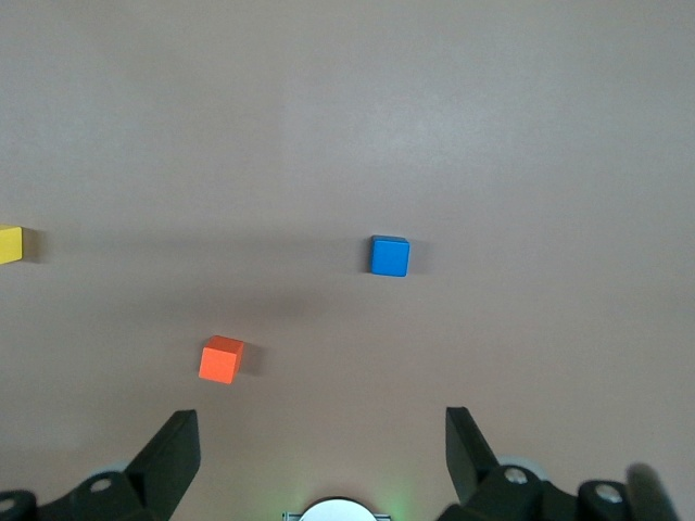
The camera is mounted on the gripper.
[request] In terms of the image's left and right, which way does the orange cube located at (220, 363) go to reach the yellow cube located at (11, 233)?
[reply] left
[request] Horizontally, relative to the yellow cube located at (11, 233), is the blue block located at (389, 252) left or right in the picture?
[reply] right
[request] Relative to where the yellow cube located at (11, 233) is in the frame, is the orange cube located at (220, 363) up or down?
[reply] down
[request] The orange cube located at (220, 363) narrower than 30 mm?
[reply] no
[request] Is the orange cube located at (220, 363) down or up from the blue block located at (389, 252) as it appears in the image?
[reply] down
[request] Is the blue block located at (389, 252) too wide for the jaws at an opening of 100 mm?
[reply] no
